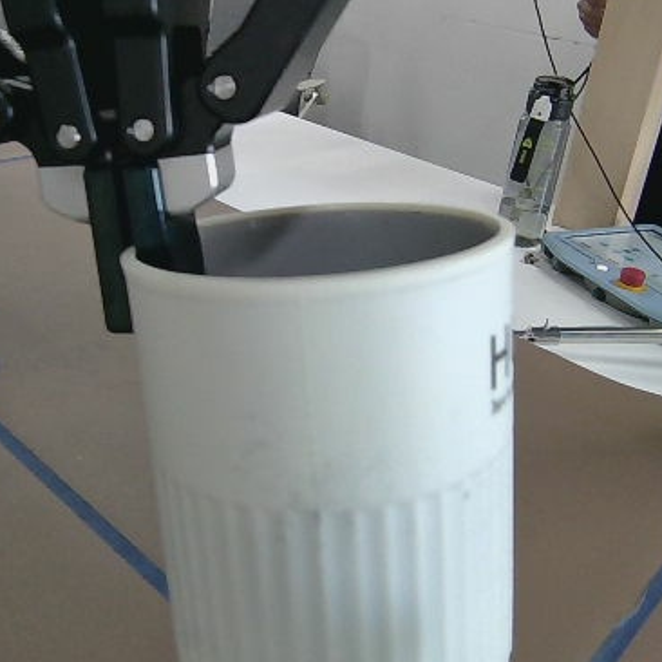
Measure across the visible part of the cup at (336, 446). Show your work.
Physical size ≈ 7.6 cm
Endpoints: (151, 446), (512, 446)
Apparent size = 512 − 151 = 361 px
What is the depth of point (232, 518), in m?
0.166
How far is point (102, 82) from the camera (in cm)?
18.7
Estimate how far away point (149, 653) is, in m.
0.378
